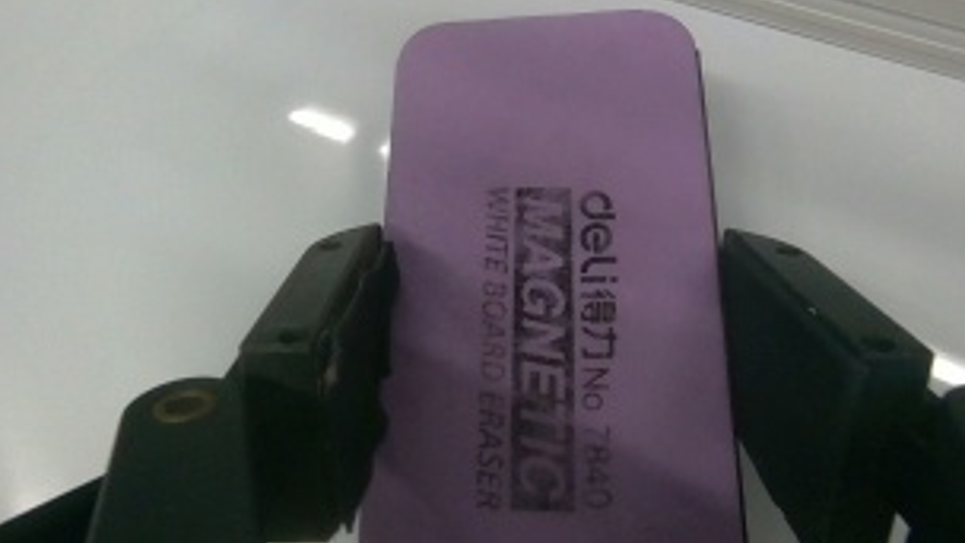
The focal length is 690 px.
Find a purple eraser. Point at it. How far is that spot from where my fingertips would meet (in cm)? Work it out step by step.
Where the fingertips would meet: at (536, 287), depth ≈ 11.2 cm
Purple eraser: at (550, 509), depth ≈ 8.0 cm
Ahead = object depth - fingertip depth = 8.0 - 11.2 = -3.2 cm
Right of the fingertips ≈ -0.1 cm
Down from the fingertips ≈ 2.4 cm
Distance = √(ahead² + right² + down²) = √((-3.2)² + (-0.1)² + 2.4²) = 4.0 cm
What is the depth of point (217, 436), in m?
0.061
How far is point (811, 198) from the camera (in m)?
0.130
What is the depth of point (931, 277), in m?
0.123
